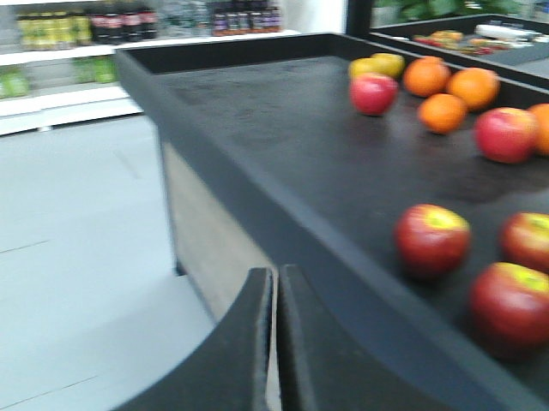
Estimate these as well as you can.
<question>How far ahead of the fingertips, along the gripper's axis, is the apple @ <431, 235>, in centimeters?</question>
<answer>roughly 30.2 centimeters</answer>
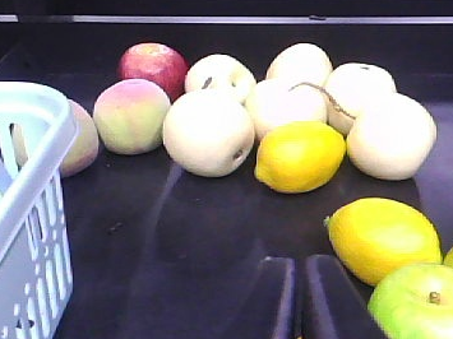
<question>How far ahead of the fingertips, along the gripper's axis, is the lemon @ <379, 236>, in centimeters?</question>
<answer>roughly 29.7 centimeters</answer>
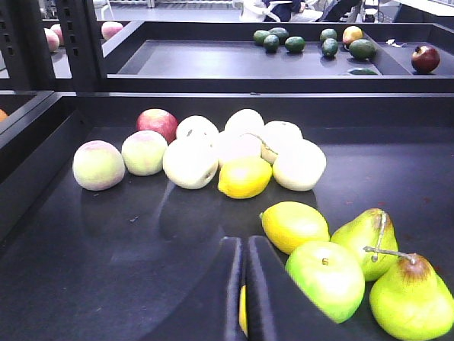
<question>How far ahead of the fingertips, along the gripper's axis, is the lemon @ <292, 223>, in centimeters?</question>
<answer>roughly 30.0 centimeters</answer>
